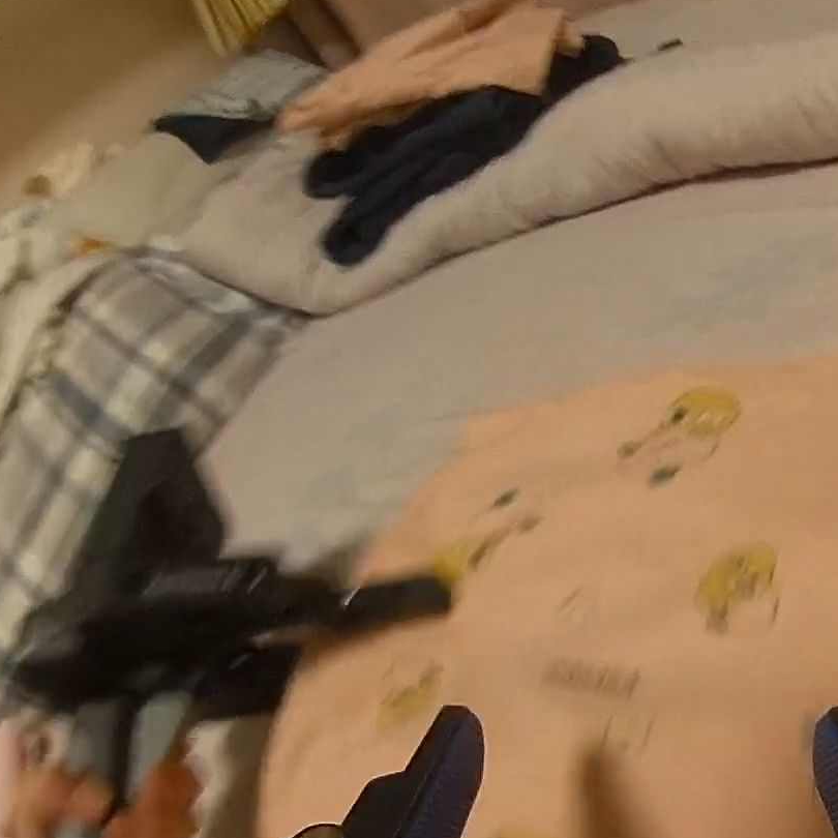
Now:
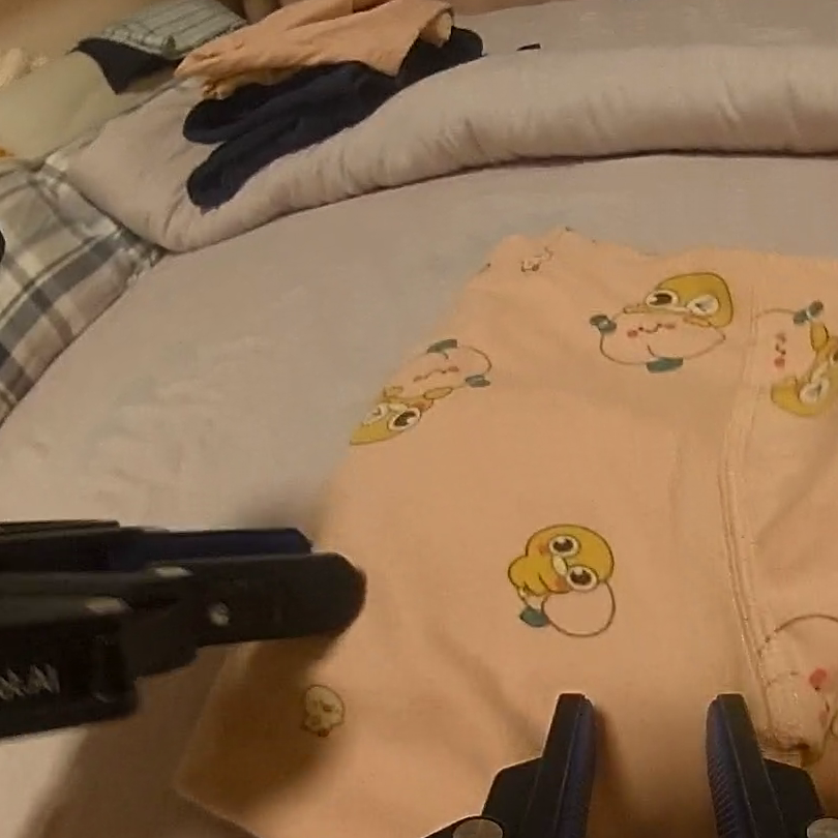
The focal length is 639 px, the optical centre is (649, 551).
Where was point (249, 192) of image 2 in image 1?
[398, 242]
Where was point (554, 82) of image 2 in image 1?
[750, 80]
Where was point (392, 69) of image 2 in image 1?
[535, 88]
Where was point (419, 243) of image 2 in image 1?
[647, 286]
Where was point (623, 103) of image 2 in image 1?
out of view
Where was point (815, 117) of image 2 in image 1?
out of view
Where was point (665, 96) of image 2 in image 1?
out of view
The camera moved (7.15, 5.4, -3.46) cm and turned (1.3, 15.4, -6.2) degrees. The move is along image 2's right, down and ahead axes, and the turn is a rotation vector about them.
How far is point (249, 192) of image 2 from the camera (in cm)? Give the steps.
In image 1: (398, 242)
Lens distortion: too large to triangulate
Estimated depth: about 44.6 cm
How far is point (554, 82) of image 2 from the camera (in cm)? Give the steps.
In image 1: (750, 80)
Lens distortion: too large to triangulate
Estimated depth: about 34.6 cm
